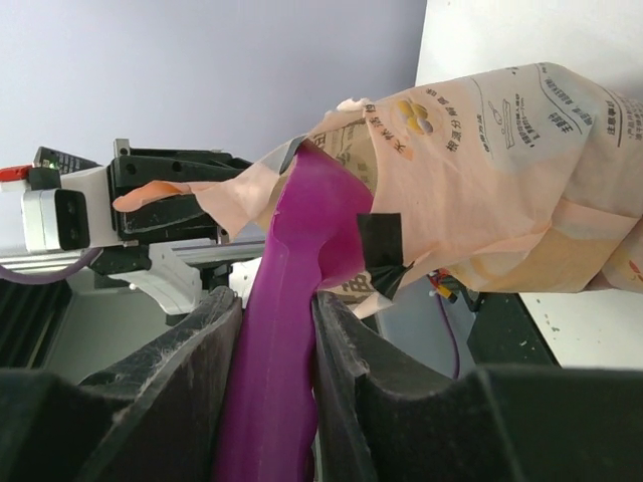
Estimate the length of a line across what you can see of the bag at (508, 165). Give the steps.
Real size: about 12.2 cm
Opposite edges: (507, 291), (509, 68)
Size in the image = sqrt((509 - 507)^2 + (291 - 68)^2) = 223 px
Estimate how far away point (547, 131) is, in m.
0.205
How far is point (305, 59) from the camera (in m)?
0.674
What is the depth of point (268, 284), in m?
0.127
